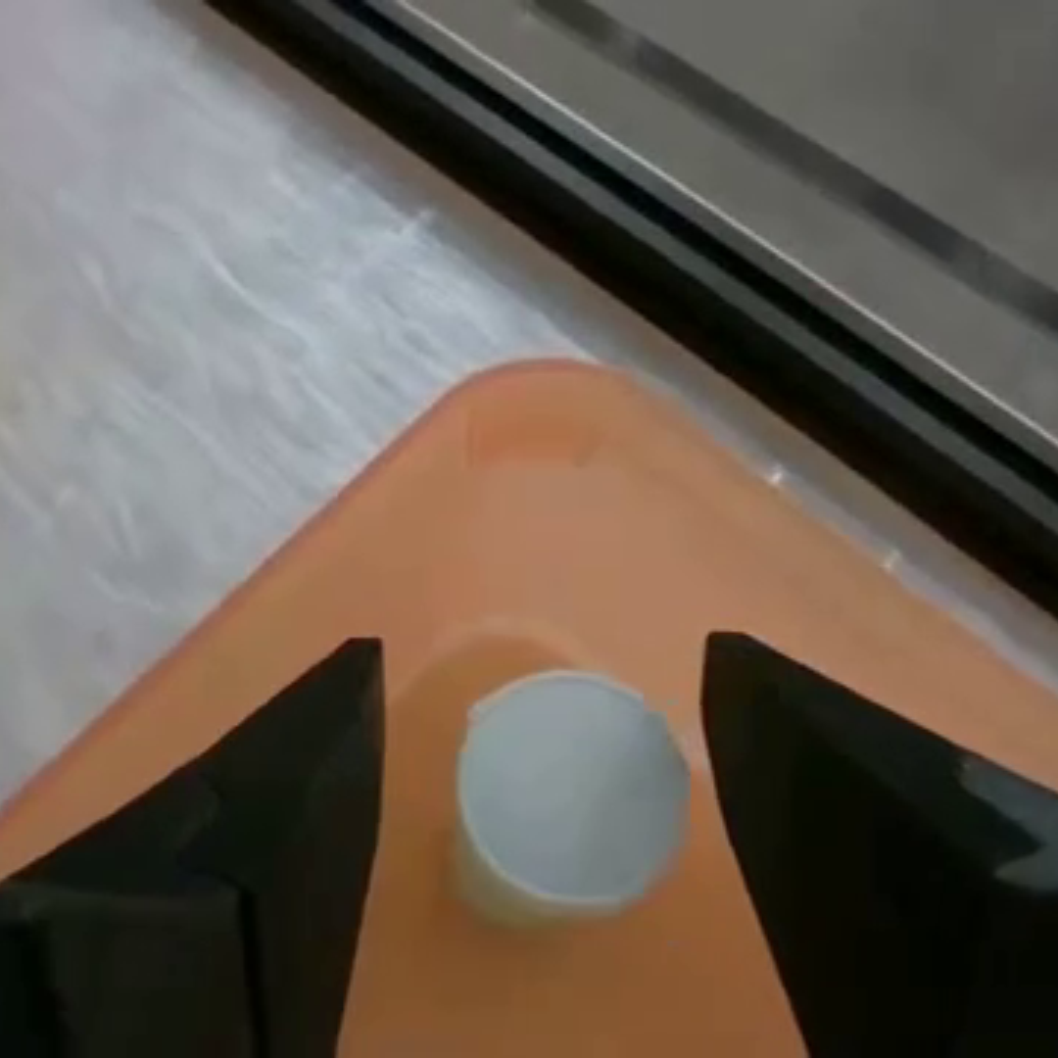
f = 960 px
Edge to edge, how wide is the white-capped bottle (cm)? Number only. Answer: 2.7
